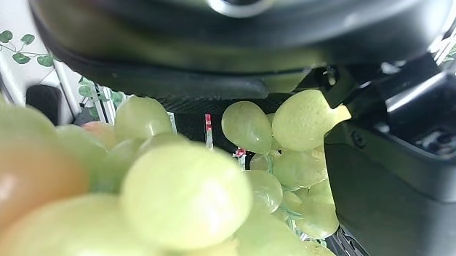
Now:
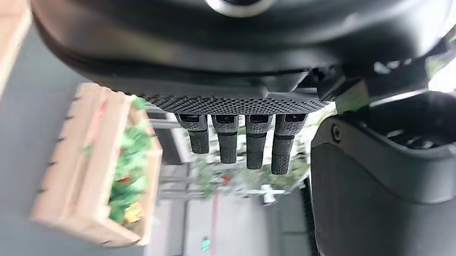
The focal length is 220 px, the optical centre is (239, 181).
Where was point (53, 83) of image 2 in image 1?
out of view
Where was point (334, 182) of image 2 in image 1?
on the gripper
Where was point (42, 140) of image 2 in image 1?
out of view
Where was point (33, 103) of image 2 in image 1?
out of view
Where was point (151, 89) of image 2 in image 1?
on the gripper
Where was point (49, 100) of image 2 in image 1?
out of view
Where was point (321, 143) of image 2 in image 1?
on the gripper
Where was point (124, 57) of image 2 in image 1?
on the gripper
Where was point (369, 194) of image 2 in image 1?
on the gripper
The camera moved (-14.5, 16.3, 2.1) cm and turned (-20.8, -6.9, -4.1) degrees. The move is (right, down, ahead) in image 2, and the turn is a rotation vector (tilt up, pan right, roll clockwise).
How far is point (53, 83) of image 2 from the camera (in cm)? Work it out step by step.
Same point in image 1: out of view, so can't triangulate
Depth ≈ 49.7 cm
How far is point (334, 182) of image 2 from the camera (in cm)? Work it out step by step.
Same point in image 1: it moves with the camera, so can't triangulate
Depth ≈ 7.4 cm
